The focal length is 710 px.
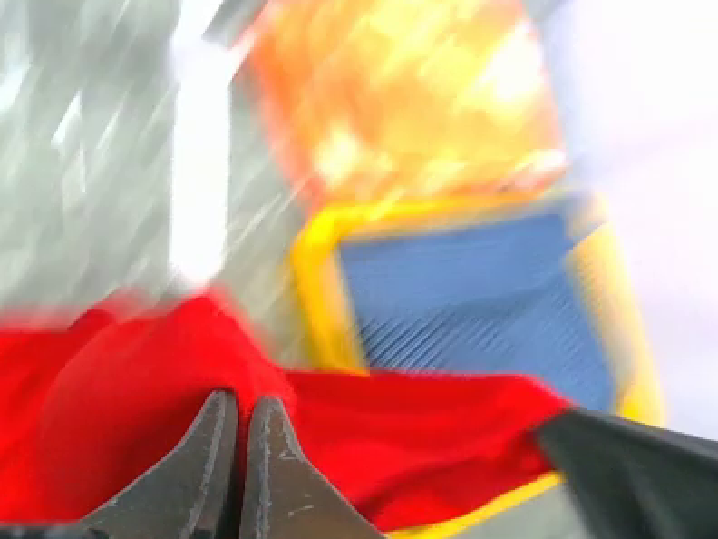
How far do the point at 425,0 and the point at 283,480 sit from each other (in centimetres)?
67.3

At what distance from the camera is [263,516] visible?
0.265ft

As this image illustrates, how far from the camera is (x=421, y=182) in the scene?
25.19 inches

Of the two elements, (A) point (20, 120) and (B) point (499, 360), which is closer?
(A) point (20, 120)

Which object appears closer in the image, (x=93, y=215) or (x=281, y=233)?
(x=93, y=215)

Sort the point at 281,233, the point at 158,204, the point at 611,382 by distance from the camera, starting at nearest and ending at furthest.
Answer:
the point at 158,204 → the point at 281,233 → the point at 611,382

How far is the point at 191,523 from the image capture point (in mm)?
77

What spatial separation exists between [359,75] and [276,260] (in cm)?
18.5

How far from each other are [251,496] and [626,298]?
712 millimetres

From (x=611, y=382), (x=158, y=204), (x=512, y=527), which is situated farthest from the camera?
(x=611, y=382)

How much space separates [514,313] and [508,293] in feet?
0.061

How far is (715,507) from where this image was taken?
25.1 cm

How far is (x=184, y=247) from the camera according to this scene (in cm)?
49.5

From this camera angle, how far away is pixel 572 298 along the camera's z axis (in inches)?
27.03

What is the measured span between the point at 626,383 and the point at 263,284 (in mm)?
383

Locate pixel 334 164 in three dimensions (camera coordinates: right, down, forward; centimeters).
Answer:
(-2.1, -8.3, 57.5)

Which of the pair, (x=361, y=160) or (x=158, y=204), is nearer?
(x=158, y=204)

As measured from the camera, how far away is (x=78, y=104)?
476 millimetres

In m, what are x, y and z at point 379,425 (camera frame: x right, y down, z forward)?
(0.008, 0.062, 0.282)

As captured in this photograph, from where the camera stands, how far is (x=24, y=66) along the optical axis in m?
0.458

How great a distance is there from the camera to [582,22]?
92.4 cm

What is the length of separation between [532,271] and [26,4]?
0.451 meters

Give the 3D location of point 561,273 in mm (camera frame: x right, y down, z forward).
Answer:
(183, 5, 674)
